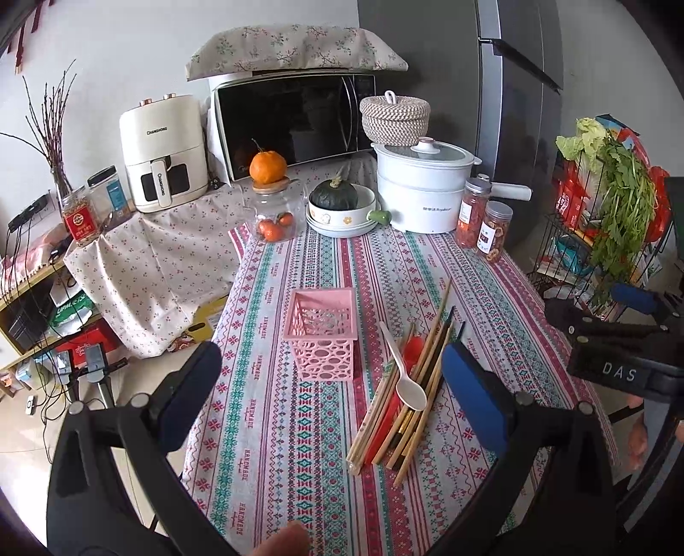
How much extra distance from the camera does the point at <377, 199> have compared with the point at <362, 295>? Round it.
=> 17cm.
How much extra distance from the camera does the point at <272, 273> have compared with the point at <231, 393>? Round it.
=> 19cm.
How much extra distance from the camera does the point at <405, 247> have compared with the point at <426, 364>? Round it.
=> 22cm.
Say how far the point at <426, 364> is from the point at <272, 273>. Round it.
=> 32cm.
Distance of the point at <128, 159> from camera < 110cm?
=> Yep.
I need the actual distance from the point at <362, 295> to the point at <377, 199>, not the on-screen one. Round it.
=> 28cm.
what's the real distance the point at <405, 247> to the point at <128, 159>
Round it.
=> 72cm.
